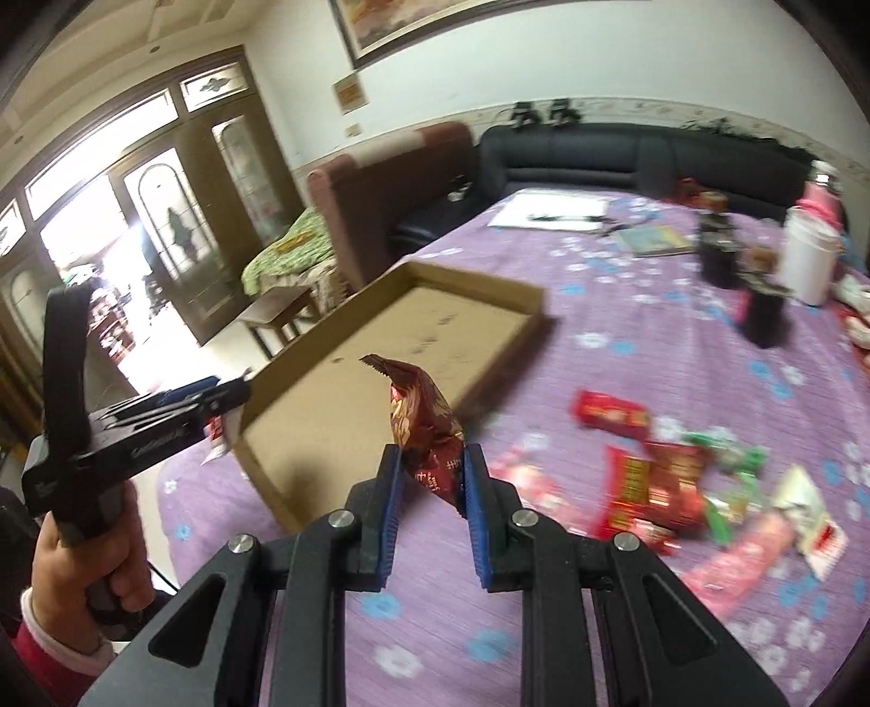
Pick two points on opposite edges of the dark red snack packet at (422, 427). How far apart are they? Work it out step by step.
Physical span ~ 2.4 cm
Endpoints: (394, 439), (454, 416)
Span in pixels = sqrt((454 - 394)**2 + (439 - 416)**2) = 64 px
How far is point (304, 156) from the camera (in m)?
2.566
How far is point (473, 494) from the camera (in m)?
0.089
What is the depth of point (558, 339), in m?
0.302
